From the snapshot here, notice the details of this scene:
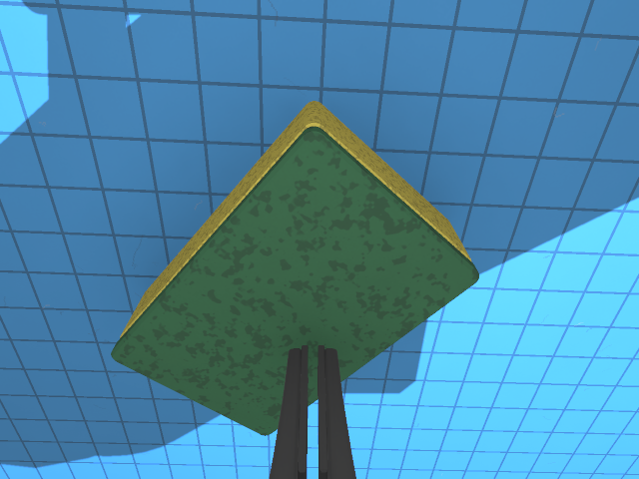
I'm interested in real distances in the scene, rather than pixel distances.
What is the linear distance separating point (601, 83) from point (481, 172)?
0.041m

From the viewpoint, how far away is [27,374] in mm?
188

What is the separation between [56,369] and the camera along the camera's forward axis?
7.32 inches

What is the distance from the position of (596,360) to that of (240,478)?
0.629 feet

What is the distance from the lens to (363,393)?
0.196 m

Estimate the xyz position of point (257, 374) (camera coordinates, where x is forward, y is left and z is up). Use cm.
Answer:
(14.0, 2.1, -4.6)

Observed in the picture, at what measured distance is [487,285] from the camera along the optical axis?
0.163 metres

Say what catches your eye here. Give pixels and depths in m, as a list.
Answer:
- sponge [296, 275]: 0.119 m

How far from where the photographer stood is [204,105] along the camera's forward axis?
0.415 ft

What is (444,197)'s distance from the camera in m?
0.143

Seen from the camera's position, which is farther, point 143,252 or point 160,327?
point 143,252

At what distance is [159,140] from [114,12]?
36 mm

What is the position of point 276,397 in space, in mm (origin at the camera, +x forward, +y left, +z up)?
(146, 15, -56)

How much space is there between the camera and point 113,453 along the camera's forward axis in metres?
0.219

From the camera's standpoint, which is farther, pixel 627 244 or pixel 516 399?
pixel 516 399

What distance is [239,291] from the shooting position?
12.2 centimetres

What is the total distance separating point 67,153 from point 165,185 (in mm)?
31
